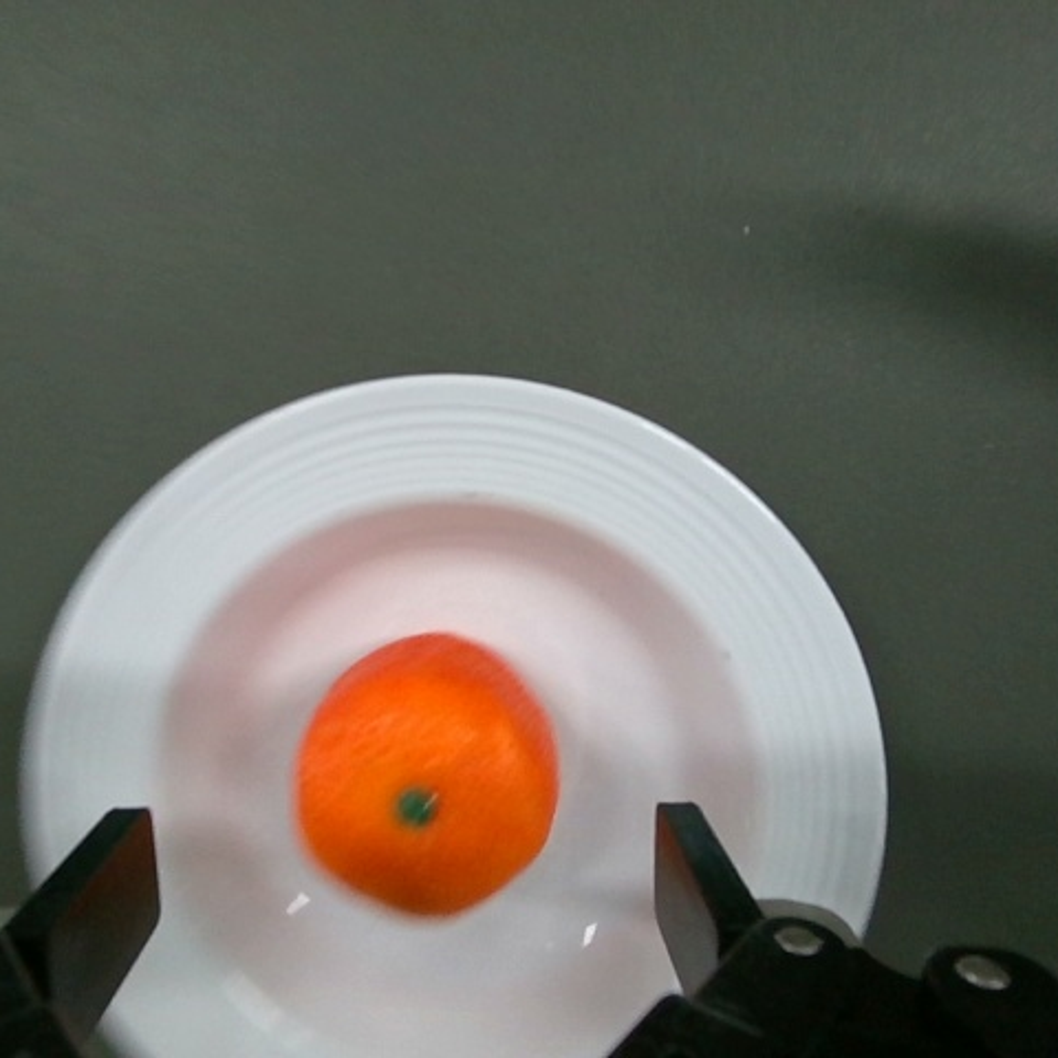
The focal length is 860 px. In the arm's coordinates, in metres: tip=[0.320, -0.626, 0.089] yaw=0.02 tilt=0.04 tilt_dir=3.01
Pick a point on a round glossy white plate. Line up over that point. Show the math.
Round glossy white plate: at (787, 640)
Spot straight below the gripper: (422, 803)
Offset right in the image ≈ 0.092 m
Offset up in the image ≈ 0.030 m
Image right, in the arm's axes = (cos(yaw), sin(yaw)) = (cos(0.02), sin(0.02)) = (1.000, 0.020)
Image up, in the arm's axes = (-sin(yaw), cos(yaw)) = (-0.020, 1.000)
Move = offset right × image right + offset up × image up = 0.092 × (1.000, 0.020) + 0.030 × (-0.020, 1.000) = (0.091, 0.032) m
Target = tip + move = (0.320, -0.626) + (0.091, 0.032) = (0.411, -0.594) m
Length of the move = √(0.091² + 0.032²) = 0.096 m
Lined up before the move (within 0.02 m)? 0.096 ≥ 0.02, so no
